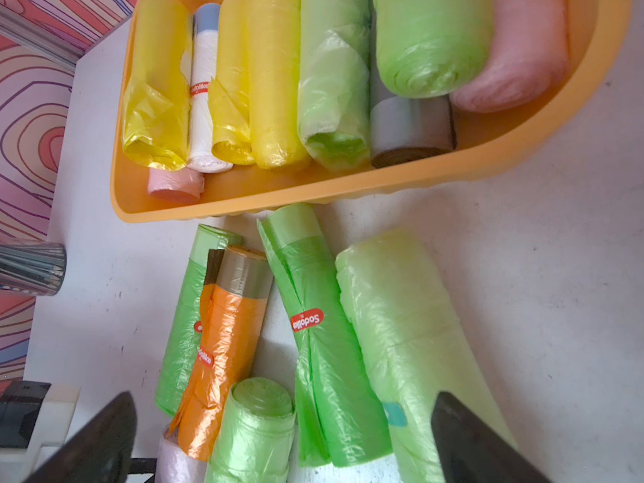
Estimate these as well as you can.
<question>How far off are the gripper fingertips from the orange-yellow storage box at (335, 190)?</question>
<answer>approx. 10.0 centimetres</answer>
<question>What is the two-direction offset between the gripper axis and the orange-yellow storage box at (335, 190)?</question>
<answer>2.6 centimetres to the right, 3.1 centimetres up</answer>
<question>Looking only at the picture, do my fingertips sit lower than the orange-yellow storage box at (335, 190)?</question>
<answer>yes</answer>
